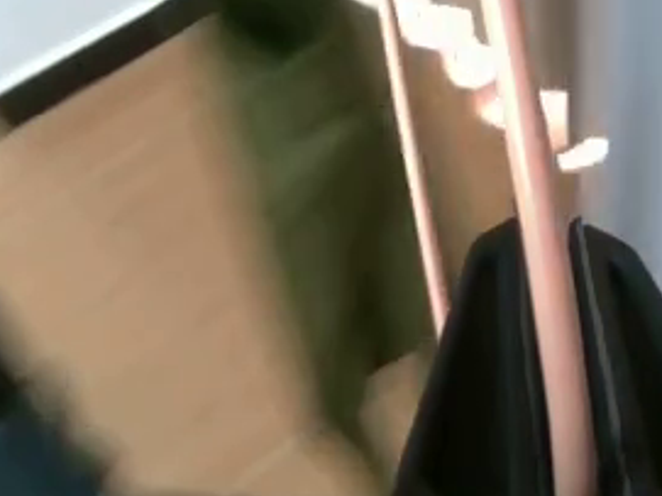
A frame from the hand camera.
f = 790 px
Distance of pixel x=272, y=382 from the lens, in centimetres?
Approx. 138cm.
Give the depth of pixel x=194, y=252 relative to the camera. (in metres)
Approx. 1.58m.
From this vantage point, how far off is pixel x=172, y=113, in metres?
Approx. 1.82m.
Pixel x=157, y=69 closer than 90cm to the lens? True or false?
False.
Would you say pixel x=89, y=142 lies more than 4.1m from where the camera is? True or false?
False.
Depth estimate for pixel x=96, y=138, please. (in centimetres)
Approx. 184cm.
